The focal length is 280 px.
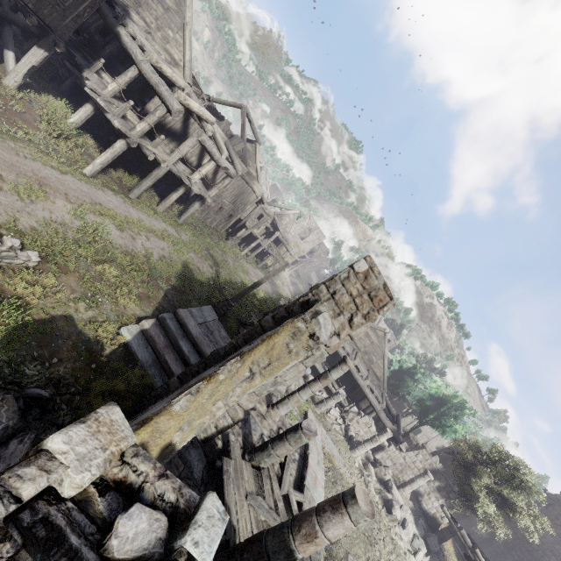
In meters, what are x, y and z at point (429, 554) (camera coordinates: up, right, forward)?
(-15.35, 8.38, 15.72)

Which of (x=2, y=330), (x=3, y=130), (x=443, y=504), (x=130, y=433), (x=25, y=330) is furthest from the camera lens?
(x=443, y=504)

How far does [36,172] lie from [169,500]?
11.0 meters

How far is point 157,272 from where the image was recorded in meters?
12.0

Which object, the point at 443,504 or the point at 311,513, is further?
the point at 443,504

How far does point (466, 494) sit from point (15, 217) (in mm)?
28976

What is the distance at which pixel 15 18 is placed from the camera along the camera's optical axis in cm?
1030

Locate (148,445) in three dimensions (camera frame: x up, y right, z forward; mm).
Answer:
(-2464, -1968, 4184)

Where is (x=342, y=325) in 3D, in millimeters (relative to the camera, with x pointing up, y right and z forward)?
(-1041, 1425, 6469)

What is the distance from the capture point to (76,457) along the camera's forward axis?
2.01m

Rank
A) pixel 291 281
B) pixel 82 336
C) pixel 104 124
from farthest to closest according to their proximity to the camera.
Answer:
pixel 291 281 > pixel 104 124 > pixel 82 336

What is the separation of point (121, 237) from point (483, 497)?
25.1m

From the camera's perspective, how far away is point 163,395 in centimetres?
709

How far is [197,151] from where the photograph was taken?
1769cm

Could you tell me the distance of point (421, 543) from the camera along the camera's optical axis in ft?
49.5

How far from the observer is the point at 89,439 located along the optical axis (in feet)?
7.11

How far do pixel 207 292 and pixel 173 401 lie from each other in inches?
455

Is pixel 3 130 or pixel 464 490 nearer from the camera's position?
pixel 3 130

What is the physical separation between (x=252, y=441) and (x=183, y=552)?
8.10 m

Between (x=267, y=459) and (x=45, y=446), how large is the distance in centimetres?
741

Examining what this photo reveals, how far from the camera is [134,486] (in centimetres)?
231

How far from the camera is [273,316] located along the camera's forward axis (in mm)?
6715

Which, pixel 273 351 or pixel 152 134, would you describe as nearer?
pixel 273 351
